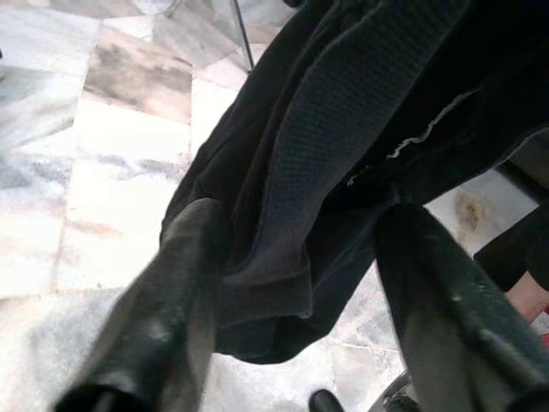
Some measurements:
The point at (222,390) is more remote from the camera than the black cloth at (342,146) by 60 centimetres.
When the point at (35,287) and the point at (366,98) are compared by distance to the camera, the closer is the point at (366,98).
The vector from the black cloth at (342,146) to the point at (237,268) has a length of 4 centimetres.
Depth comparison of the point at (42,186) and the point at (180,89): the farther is the point at (180,89).
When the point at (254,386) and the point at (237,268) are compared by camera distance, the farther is the point at (254,386).
